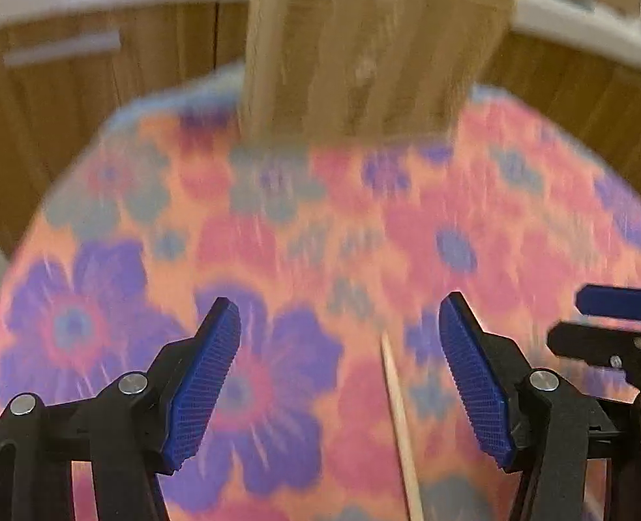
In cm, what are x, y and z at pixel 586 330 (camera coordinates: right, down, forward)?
(12.1, 3.7, 15.5)

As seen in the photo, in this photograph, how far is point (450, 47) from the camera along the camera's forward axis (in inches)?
9.56

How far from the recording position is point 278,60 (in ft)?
0.744

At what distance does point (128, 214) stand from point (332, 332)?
145 mm

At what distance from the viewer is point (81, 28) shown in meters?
0.306

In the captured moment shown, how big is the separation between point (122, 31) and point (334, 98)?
0.257 metres

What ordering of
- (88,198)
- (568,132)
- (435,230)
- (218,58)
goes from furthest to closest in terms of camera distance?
(568,132) > (218,58) > (435,230) > (88,198)

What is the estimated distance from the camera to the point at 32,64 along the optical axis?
0.315 metres

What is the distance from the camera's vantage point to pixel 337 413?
19.4 centimetres

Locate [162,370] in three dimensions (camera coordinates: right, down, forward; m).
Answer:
(-0.037, 0.026, 0.086)

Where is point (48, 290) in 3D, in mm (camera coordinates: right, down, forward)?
(-157, 23, 194)

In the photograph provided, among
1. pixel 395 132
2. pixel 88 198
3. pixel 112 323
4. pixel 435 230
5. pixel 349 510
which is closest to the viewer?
pixel 349 510

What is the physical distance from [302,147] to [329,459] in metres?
0.216

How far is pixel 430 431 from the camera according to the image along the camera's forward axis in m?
0.195

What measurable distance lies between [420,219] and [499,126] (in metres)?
0.185

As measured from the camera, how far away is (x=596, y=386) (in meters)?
0.220

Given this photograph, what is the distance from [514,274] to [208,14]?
0.377 meters

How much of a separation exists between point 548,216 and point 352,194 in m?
0.176

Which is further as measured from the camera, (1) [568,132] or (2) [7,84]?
(1) [568,132]

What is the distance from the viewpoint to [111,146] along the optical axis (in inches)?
10.24

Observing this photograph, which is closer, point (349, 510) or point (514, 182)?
point (349, 510)

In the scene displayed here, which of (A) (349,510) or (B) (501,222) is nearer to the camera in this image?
(A) (349,510)

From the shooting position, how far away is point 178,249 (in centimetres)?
22.8
